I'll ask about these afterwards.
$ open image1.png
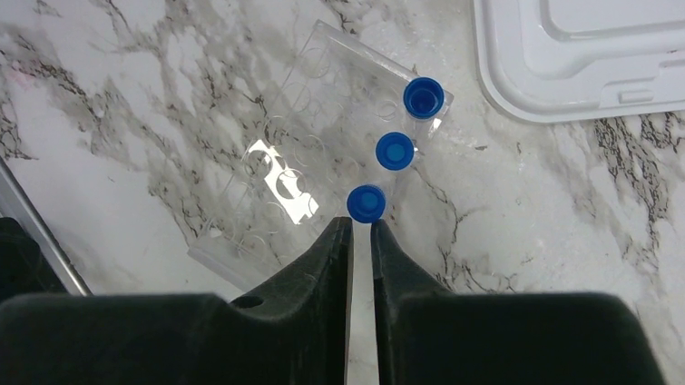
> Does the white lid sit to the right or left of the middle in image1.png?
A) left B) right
B
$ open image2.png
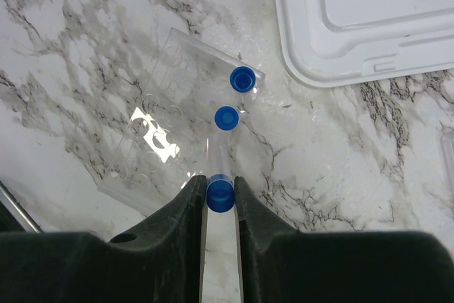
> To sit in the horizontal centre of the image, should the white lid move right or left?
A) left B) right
A
